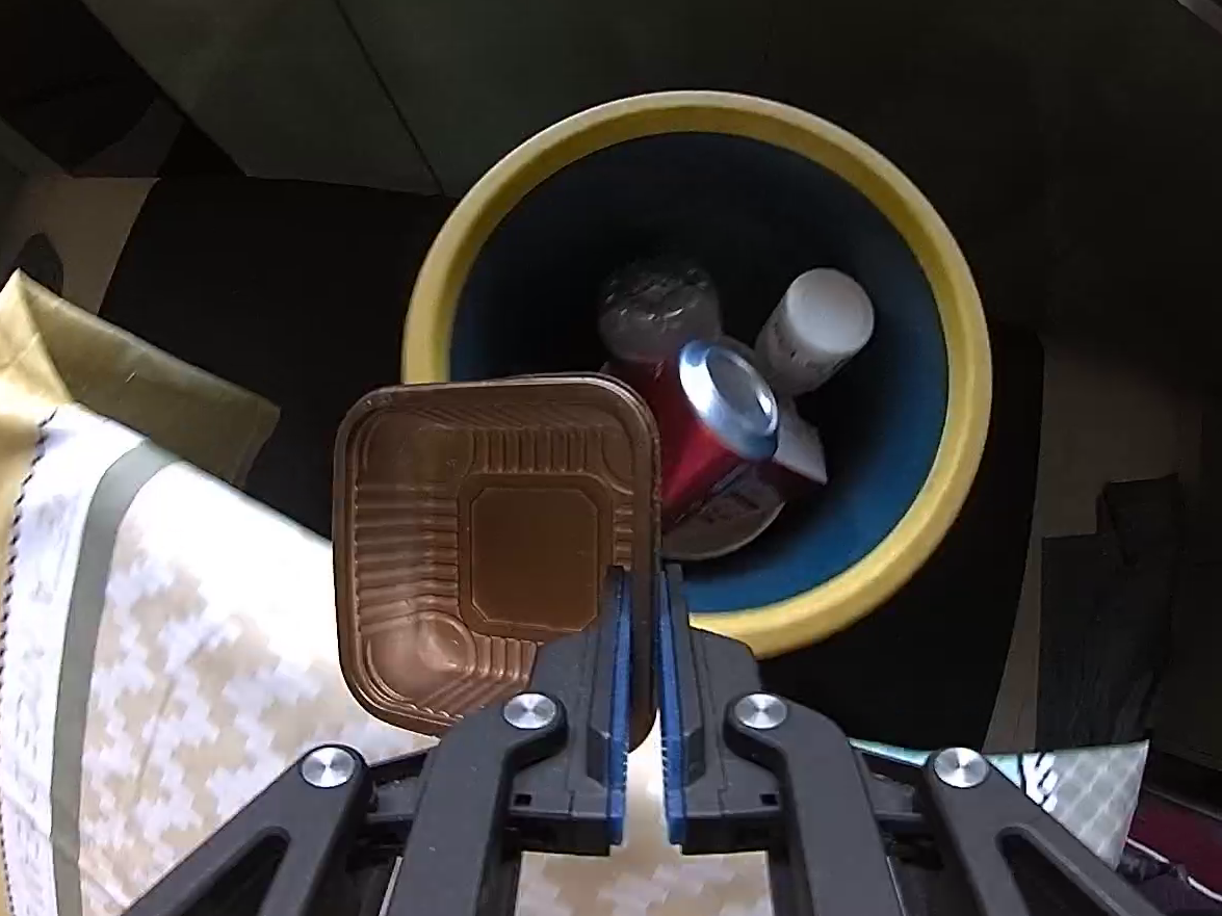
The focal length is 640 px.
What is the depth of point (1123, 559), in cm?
82.4
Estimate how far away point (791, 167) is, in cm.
26.6
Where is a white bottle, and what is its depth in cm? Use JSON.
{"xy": [822, 323], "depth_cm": 29.2}
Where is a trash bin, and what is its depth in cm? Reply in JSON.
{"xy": [752, 188], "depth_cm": 28.6}
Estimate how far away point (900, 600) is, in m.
0.833
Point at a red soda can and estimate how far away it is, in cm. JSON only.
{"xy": [711, 403], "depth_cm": 27.2}
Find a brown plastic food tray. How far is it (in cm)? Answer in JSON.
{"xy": [487, 506], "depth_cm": 13.2}
